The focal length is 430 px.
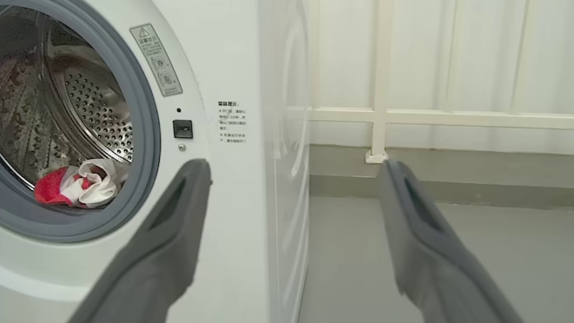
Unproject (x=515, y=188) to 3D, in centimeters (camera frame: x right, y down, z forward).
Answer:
(65.3, 7.6, 123.0)

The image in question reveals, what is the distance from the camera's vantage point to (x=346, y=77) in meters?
1.377

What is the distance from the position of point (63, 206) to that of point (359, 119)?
965 mm

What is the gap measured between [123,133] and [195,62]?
0.540m

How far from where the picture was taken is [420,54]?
133.0 centimetres

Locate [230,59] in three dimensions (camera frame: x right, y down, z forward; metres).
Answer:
(-0.057, -0.102, 0.416)

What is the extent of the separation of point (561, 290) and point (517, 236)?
21.5cm

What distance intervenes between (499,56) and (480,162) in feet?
1.108

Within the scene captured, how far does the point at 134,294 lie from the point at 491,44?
56.08 inches

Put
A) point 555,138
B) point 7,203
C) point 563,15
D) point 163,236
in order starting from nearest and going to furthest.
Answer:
point 163,236, point 7,203, point 563,15, point 555,138

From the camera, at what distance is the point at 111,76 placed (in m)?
0.822

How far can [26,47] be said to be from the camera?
78.6 cm

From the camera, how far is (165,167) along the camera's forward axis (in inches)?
19.46

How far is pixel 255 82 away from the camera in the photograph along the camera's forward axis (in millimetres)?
421

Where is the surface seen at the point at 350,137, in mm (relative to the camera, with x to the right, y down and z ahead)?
(217, -86, 1475)

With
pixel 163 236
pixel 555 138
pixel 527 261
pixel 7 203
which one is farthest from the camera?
pixel 555 138

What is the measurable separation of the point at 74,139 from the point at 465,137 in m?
1.197

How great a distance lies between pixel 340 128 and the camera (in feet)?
4.807

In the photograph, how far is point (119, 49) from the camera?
0.447 metres

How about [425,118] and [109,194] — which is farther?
[425,118]

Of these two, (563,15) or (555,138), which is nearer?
(563,15)

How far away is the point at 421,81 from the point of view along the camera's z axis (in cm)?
135.7

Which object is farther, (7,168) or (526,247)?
(526,247)
